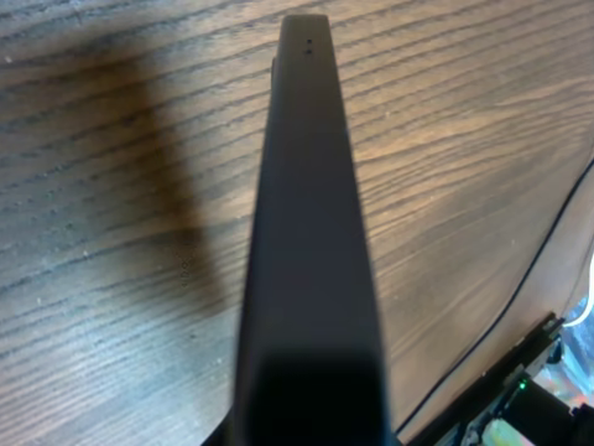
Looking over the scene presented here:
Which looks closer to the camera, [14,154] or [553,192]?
[14,154]

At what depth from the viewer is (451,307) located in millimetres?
333

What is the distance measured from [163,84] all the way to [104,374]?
0.111m

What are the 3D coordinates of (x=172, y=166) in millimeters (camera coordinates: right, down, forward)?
(-42, -19, 136)

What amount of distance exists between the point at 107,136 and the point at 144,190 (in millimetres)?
21

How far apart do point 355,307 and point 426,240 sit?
0.751 ft

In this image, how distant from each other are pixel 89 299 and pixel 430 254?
8.17 inches

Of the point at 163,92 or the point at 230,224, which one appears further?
the point at 230,224

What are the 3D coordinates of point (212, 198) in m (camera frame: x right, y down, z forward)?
(-0.031, -0.009, 0.151)

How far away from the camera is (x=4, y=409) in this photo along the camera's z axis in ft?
0.457

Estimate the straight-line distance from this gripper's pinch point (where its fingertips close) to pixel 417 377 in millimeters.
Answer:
302

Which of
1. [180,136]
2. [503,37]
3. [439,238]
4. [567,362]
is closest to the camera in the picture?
[180,136]

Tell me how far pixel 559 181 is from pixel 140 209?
371mm

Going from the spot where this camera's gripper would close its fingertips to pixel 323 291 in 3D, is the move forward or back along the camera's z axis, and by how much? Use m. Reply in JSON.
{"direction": "back", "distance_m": 0.049}

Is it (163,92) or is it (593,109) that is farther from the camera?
(593,109)

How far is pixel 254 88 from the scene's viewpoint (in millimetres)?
141

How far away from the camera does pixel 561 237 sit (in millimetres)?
438

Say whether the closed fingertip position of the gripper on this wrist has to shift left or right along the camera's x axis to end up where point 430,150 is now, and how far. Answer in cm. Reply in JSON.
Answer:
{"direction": "right", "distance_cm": 7.1}

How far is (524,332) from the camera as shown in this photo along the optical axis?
52.7 cm

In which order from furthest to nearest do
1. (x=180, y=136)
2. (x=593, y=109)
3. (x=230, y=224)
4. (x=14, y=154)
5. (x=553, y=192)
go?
(x=553, y=192) → (x=593, y=109) → (x=230, y=224) → (x=180, y=136) → (x=14, y=154)

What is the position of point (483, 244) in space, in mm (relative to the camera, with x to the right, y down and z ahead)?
(150, 17, 317)

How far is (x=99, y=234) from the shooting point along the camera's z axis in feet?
0.433

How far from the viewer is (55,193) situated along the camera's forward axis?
0.119m

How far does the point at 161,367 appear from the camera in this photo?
0.567 ft

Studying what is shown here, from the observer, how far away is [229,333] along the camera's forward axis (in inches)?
7.41

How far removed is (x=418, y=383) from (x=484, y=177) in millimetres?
204

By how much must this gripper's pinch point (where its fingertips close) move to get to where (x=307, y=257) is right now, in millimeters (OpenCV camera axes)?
(-1, -30, -46)
